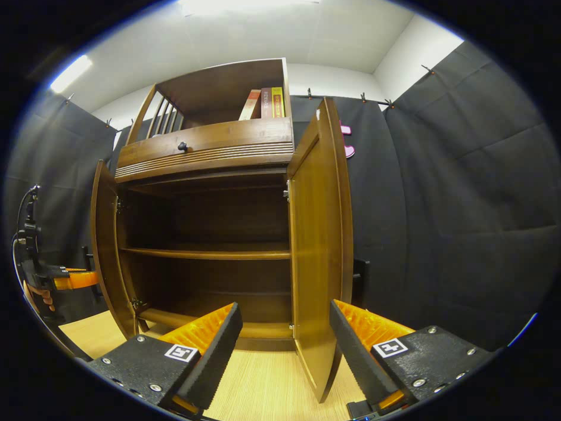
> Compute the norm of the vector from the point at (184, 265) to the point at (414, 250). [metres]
1.271
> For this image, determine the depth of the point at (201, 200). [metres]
0.852
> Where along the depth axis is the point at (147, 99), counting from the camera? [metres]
0.538
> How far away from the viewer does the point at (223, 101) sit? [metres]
0.852
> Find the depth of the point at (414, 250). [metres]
0.880
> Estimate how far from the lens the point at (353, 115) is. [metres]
1.080
